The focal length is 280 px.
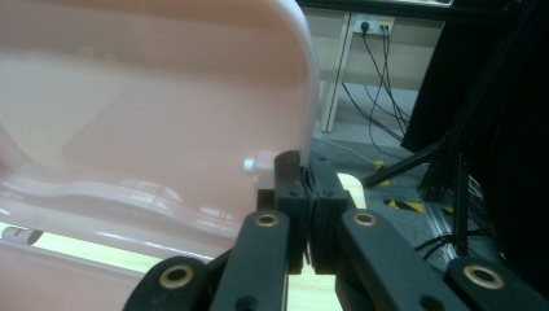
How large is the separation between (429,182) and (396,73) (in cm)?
55.0

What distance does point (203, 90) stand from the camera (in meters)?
0.166

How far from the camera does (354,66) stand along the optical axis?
143.2 centimetres

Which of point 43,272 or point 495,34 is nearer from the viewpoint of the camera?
point 43,272

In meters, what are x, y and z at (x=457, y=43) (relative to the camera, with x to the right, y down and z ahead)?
(0.659, -0.402, 1.001)

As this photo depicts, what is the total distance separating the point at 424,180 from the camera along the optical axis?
125.5cm

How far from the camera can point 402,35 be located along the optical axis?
1.293m

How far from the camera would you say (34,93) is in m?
0.184

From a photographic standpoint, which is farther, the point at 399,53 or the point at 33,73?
the point at 399,53

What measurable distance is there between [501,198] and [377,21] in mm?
906

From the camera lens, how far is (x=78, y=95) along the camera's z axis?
0.180 metres

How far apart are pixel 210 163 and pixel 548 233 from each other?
3.694 ft

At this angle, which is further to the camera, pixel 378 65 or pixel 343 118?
pixel 343 118

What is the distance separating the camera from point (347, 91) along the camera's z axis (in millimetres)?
1978

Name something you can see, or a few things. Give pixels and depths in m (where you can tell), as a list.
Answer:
- lid [161,97]: 0.172 m
- small white nub [249,163]

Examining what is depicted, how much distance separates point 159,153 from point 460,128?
116.8 centimetres

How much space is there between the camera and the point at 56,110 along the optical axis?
0.609 feet

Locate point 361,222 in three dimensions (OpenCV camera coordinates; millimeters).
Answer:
(22, 17, 70)
